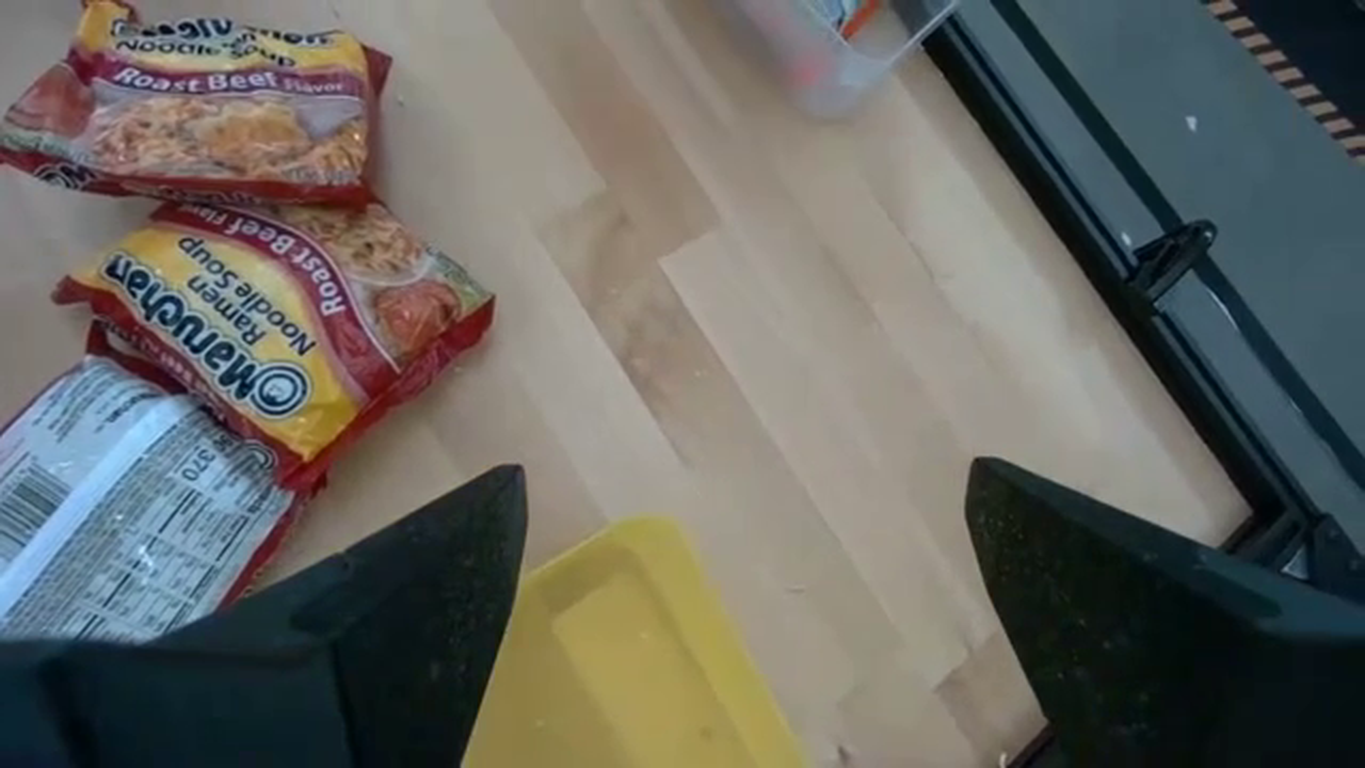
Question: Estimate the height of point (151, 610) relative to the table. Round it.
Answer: Approx. 3 cm

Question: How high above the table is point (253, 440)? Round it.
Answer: Approx. 4 cm

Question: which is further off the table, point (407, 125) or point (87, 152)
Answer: Point (87, 152)

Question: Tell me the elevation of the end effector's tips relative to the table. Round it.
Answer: Approx. 23 cm

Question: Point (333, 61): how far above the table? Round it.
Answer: Approx. 5 cm

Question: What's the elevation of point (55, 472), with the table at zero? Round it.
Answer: Approx. 4 cm

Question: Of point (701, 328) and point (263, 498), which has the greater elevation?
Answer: Point (263, 498)

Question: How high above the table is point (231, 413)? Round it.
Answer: Approx. 4 cm

